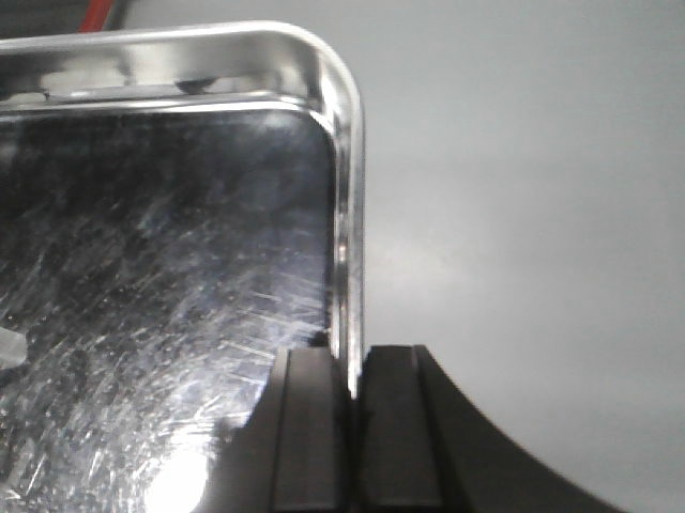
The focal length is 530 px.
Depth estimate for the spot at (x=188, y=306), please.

0.141m

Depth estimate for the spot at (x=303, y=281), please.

0.140m

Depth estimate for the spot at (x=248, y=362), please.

0.137m

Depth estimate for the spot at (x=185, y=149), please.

0.149m

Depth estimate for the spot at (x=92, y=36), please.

0.156m

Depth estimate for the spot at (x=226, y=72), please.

0.154m

